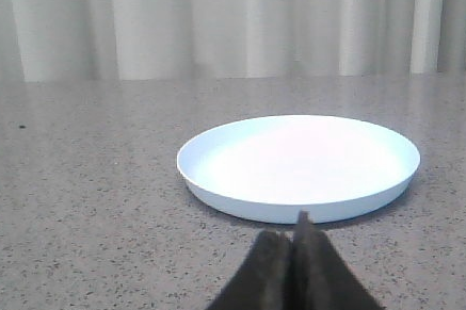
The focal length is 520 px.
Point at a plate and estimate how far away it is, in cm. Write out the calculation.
Position in the image: (263, 169)
Edges: (178, 169), (416, 169)
Apparent size = 416 − 178 = 238 px
Physical size ≈ 17.4 cm
Distance from the camera = focal length × physical size / apparent size = 520 × 17.4 / 238 = 38.0 cm
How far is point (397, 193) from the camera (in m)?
0.35
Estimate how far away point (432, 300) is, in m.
0.26
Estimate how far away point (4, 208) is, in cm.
36.6
